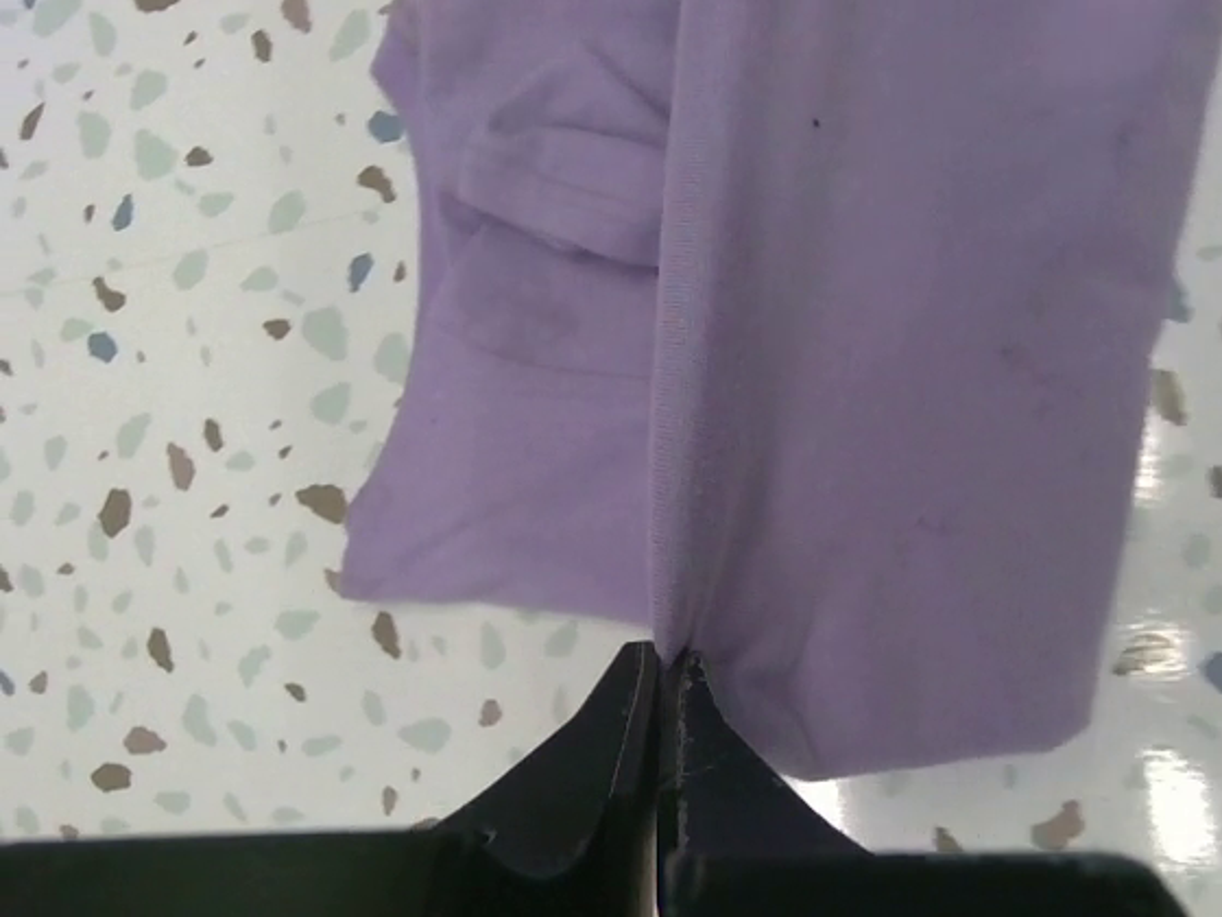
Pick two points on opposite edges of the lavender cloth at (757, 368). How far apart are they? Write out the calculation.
Real size ≈ 25.5 cm
Endpoints: (418, 346), (1143, 395)
Apparent size = √((1143 - 418)² + (395 - 346)²) = 727 px
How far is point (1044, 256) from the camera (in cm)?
26.8
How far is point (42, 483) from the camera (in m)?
0.364
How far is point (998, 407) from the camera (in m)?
0.271
